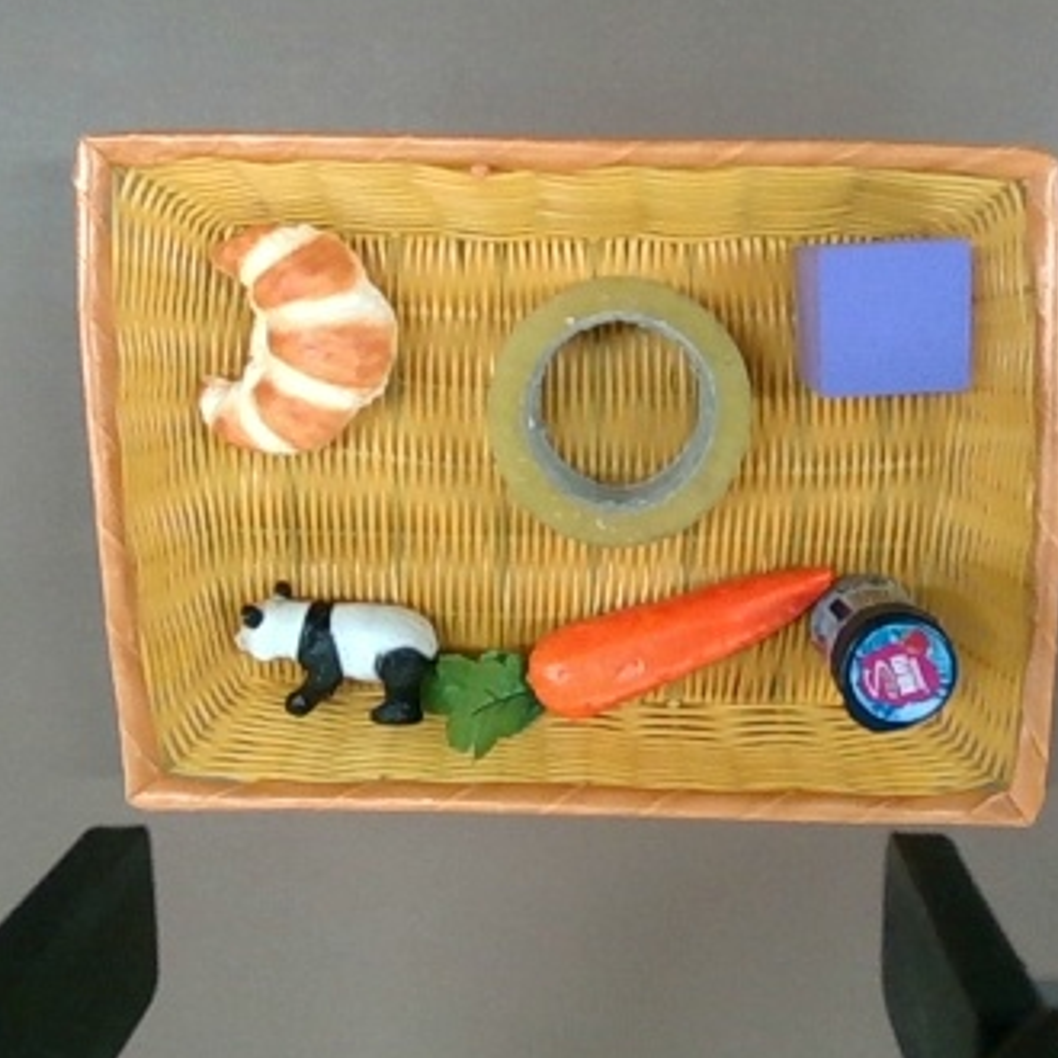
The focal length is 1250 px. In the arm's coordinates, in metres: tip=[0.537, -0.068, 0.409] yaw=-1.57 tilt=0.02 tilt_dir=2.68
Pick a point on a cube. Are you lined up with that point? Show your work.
Cube: at (883, 309)
Going straight down, the gripper lands at: (581, 492)
Error right in the image ≈ 0.122 m
Error up in the image ≈ 0.076 m
Image right, in the arm's axes = (cos(yaw), sin(yaw)) = (cos(-1.57), sin(-1.57)) = (0.001, -1.000)
Image up, in the arm's axes = (-sin(yaw), cos(yaw)) = (1.000, 0.001)
Move = error right × image right + error up × image up = 0.122 × (0.001, -1.000) + 0.076 × (1.000, 0.001) = (0.076, -0.122) m
Goal = tip + move = (0.537, -0.068) + (0.076, -0.122) = (0.613, -0.190) m
Length of the move = √(0.076² + (-0.122)²) = 0.144 m
Lined up (within 0.02 m)? 0.144 ≥ 0.02, so no
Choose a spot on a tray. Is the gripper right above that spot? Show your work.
Tray: at (924, 488)
Going straight down, the gripper lands at: (581, 492)
Error right in the image ≈ 0.155 m
Error up in the image ≈ -0.007 m
Image right, in the arm's axes = (cos(yaw), sin(yaw)) = (cos(-1.57), sin(-1.57)) = (0.001, -1.000)
Image up, in the arm's axes = (-sin(yaw), cos(yaw)) = (1.000, 0.001)
Move = error right × image right + error up × image up = 0.155 × (0.001, -1.000) + (-0.007) × (1.000, 0.001) = (-0.007, -0.155) m
Goal = tip + move = (0.537, -0.068) + (-0.007, -0.155) = (0.530, -0.223) m
Length of the move = √((-0.007)² + (-0.155)²) = 0.155 m
Lined up (within 0.02 m)? 0.155 ≥ 0.02, so no
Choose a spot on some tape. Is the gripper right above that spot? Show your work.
Tape: at (591, 511)
Going straight down, the gripper lands at: (581, 492)
Error right in the image ≈ 0.004 m
Error up in the image ≈ -0.007 m
Image right, in the arm's axes = (cos(yaw), sin(yaw)) = (cos(-1.57), sin(-1.57)) = (0.001, -1.000)
Image up, in the arm's axes = (-sin(yaw), cos(yaw)) = (1.000, 0.001)
Move = error right × image right + error up × image up = 0.004 × (0.001, -1.000) + (-0.007) × (1.000, 0.001) = (-0.007, -0.004) m
Goal = tip + move = (0.537, -0.068) + (-0.007, -0.004) = (0.530, -0.072) m
Length of the move = √((-0.007)² + (-0.004)²) = 0.008 m
Lined up (within 0.02 m)? 0.008 < 0.02, so yes
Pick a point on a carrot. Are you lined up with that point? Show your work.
Carrot: at (591, 665)
Going straight down, the gripper lands at: (581, 492)
Error right in the image ≈ 0.002 m
Error up in the image ≈ -0.079 m
Image right, in the arm's axes = (cos(yaw), sin(yaw)) = (cos(-1.57), sin(-1.57)) = (0.001, -1.000)
Image up, in the arm's axes = (-sin(yaw), cos(yaw)) = (1.000, 0.001)
Move = error right × image right + error up × image up = 0.002 × (0.001, -1.000) + (-0.079) × (1.000, 0.001) = (-0.079, -0.002) m
Goal = tip + move = (0.537, -0.068) + (-0.079, -0.002) = (0.458, -0.070) m
Length of the move = √((-0.079)² + (-0.002)²) = 0.079 m
Lined up (within 0.02 m)? 0.079 ≥ 0.02, so no
